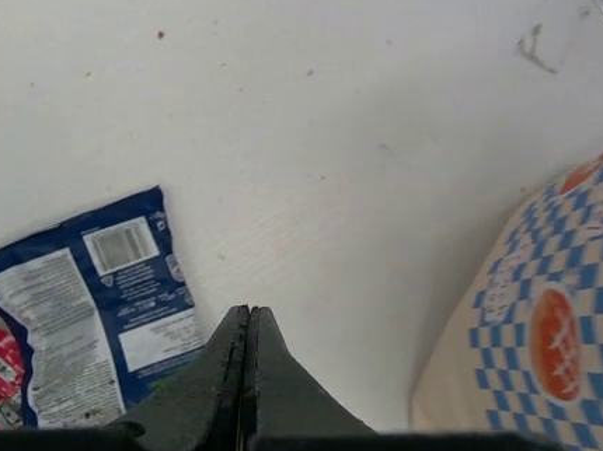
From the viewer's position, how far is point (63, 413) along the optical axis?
1.051ft

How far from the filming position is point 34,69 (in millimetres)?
379

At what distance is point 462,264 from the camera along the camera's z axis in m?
0.427

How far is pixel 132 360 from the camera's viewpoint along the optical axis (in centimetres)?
33.5

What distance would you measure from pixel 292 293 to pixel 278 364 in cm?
29.2

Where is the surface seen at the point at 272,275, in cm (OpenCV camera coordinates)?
(-2.1, 3.5, 39.0)

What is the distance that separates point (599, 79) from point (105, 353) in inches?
18.56

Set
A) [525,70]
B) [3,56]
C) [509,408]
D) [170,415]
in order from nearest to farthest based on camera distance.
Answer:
[170,415]
[509,408]
[3,56]
[525,70]

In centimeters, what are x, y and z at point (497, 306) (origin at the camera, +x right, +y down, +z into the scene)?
(11.0, 4.5, 31.1)

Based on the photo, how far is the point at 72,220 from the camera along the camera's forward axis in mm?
357

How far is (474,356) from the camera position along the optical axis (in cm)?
32.6

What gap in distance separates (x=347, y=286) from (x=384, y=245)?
4.4 centimetres

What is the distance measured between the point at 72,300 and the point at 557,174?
390 millimetres

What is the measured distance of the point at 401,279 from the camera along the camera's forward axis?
0.413 m

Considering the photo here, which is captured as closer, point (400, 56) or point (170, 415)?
point (170, 415)

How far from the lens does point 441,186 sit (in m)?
0.436

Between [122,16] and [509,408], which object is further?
[122,16]

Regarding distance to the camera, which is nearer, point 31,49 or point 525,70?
point 31,49

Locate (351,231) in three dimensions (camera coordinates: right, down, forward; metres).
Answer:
(0.037, 0.005, 0.411)

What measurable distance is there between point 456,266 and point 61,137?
0.306 m

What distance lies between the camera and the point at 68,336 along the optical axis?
32.5 cm

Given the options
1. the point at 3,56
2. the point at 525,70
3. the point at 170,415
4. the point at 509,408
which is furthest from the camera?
the point at 525,70

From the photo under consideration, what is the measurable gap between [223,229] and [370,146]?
133mm
